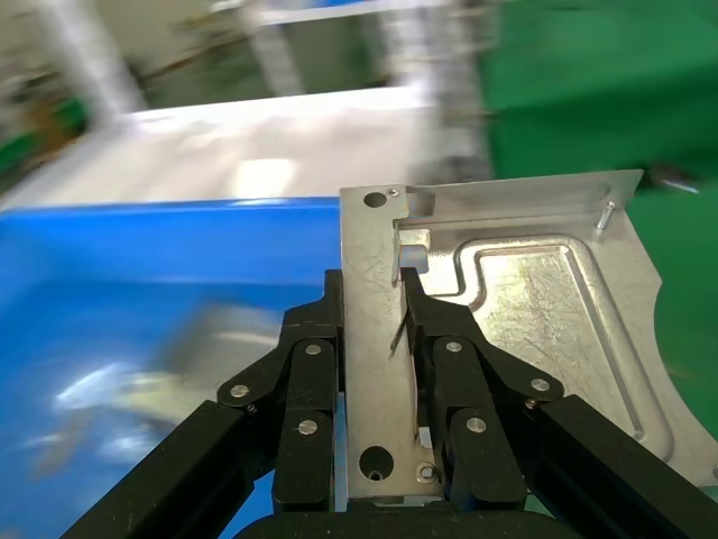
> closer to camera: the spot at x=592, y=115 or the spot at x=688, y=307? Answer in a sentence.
When the spot at x=592, y=115 and the spot at x=688, y=307 are compared by distance to the camera, the closer is the spot at x=688, y=307.
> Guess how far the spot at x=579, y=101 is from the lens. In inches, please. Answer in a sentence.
The z-distance from the camera to the spot at x=579, y=101 is 46.9 in.
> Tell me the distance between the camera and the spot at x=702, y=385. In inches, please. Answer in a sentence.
Looking through the camera, the spot at x=702, y=385 is about 20.0 in away.
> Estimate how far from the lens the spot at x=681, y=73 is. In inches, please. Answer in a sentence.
The spot at x=681, y=73 sits 44.3 in from the camera.
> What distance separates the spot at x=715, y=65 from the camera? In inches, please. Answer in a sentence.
The distance between the lens and the spot at x=715, y=65 is 43.7 in.
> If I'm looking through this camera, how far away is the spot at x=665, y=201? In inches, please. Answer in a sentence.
Measured from the camera, the spot at x=665, y=201 is 29.1 in away.
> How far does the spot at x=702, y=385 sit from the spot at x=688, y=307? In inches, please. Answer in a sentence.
The segment joining the spot at x=688, y=307 and the spot at x=702, y=385 has a length of 4.5 in.
